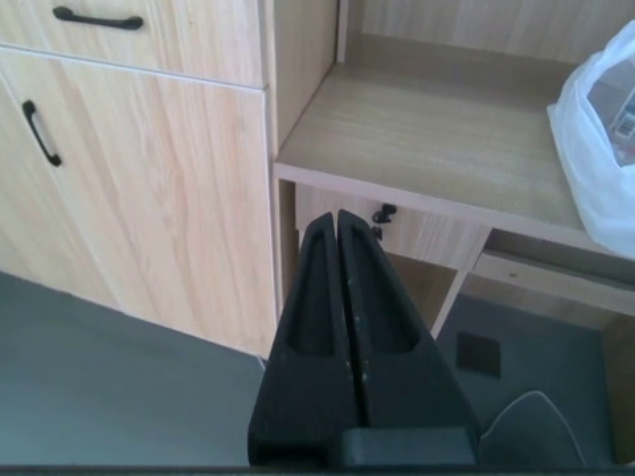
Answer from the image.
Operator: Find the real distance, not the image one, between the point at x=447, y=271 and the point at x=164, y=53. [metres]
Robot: I get 0.530 metres.
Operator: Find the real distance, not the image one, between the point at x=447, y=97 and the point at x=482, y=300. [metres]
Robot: I get 0.642 metres.
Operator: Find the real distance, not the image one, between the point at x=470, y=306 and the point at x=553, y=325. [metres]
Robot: I get 0.203 metres.
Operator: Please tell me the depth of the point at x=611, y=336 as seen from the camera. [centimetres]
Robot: Depth: 106.9 centimetres.
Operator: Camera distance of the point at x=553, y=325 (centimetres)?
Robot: It's 111.4 centimetres away.
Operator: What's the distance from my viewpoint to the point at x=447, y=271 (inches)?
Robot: 28.8 inches, roughly.
